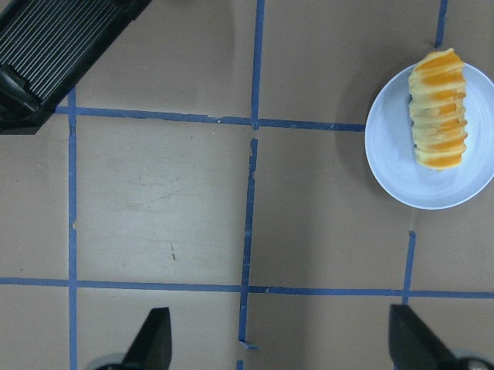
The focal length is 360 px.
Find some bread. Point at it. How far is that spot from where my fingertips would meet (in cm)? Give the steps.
Where the fingertips would meet: pixel (276, 314), depth ≈ 16.0 cm
Bread: pixel (438, 107), depth ≈ 43.9 cm
Ahead = object depth − fingertip depth = 43.9 − 16.0 = 27.9 cm
Right of the fingertips ≈ 21.9 cm
Down from the fingertips ≈ -15.3 cm
Total distance = √(ahead² + right² + down²) = √(27.9² + 21.9² + (-15.3)²) = 38.6 cm
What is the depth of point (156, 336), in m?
0.124
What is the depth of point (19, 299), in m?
0.497
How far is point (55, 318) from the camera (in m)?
0.505
